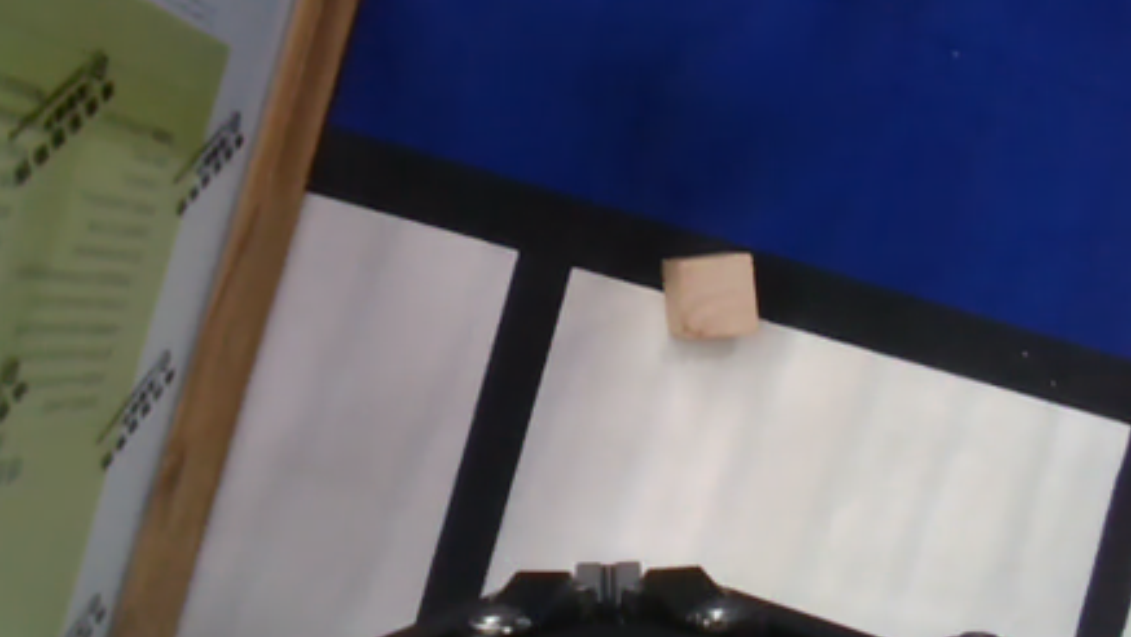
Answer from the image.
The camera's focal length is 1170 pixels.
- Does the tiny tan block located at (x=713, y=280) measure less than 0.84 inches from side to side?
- no
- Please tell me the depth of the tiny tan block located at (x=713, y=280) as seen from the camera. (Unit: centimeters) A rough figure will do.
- about 43 centimeters
